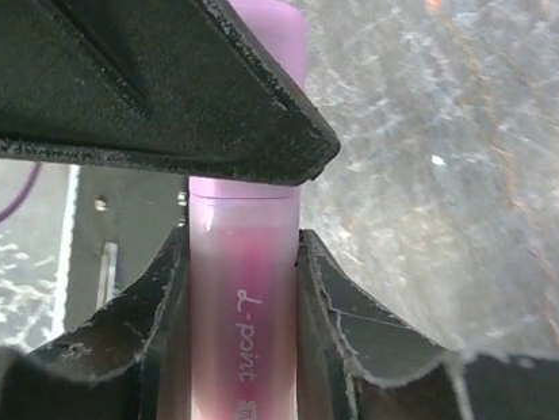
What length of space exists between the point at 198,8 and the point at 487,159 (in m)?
0.196

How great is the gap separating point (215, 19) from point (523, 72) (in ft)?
0.665

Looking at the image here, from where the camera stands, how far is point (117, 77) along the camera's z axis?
10.0cm

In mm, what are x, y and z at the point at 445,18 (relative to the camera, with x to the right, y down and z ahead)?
(83, -95, 289)

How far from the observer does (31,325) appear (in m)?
0.441

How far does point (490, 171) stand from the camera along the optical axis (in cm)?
26.2

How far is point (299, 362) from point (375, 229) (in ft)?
0.587

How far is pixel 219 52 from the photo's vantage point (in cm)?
10.3

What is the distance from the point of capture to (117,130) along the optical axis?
0.105 meters

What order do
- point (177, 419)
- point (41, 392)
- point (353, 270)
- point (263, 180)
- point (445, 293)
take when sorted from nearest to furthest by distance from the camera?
point (41, 392)
point (177, 419)
point (263, 180)
point (445, 293)
point (353, 270)

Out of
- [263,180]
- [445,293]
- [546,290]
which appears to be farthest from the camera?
[445,293]

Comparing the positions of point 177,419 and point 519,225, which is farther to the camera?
point 519,225

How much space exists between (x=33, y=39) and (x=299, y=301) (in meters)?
0.069

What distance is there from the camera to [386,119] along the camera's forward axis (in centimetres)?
29.8

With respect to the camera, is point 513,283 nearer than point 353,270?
Yes

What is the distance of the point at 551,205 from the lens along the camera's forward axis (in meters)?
0.244

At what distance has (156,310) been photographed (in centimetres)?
9.2

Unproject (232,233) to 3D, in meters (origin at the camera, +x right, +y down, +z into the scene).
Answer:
(-0.011, 0.005, 0.132)

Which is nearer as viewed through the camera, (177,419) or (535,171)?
(177,419)

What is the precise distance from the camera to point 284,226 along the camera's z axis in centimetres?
13.3

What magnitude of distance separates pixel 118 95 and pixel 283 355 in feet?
0.230

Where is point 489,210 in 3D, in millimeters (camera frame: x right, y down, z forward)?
(91, 0, 259)

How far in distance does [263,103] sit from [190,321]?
0.042 m
